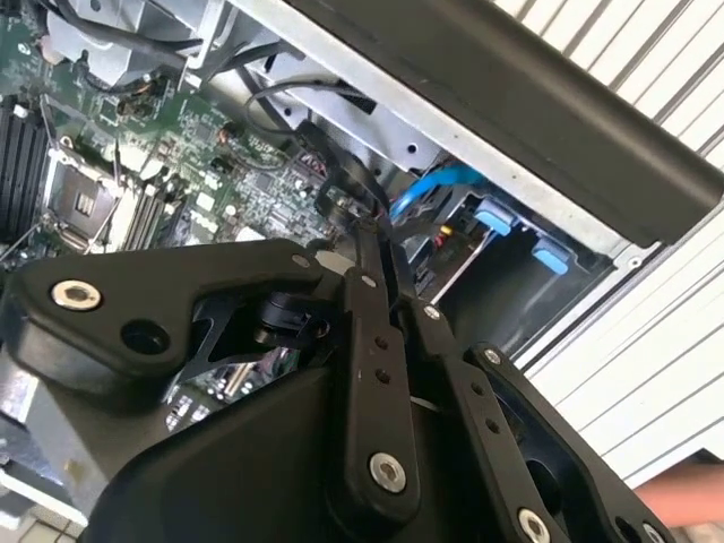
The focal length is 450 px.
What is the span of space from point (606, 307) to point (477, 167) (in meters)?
0.26

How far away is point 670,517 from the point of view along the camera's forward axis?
57.5cm

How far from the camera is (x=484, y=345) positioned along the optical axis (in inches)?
4.81

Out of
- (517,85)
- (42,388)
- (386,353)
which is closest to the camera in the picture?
(42,388)

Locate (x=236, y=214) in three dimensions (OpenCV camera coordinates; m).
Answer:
(-0.103, -0.046, 0.373)

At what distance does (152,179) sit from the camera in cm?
37.2

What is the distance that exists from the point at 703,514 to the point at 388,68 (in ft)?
2.27

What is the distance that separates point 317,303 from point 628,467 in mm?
476

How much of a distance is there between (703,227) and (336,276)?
0.33m

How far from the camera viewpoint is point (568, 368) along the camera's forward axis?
1.326 feet

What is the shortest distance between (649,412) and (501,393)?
0.39 m

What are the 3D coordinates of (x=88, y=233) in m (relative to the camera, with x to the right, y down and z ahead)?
(-0.251, -0.033, 0.411)

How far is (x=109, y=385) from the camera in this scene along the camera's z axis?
0.213 ft

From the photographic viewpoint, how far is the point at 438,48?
0.16m

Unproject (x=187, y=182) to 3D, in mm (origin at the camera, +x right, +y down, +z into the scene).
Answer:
(-143, -72, 370)

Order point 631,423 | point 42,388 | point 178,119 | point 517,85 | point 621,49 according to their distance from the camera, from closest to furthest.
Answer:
point 42,388
point 517,85
point 621,49
point 178,119
point 631,423

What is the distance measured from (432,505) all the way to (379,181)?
298 millimetres

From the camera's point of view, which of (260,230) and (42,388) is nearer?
(42,388)

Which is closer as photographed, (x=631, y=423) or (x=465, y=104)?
(x=465, y=104)

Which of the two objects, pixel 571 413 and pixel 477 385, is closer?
pixel 477 385

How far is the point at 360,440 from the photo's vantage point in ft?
0.22

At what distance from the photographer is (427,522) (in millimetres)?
68

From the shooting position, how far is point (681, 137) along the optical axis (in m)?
0.30
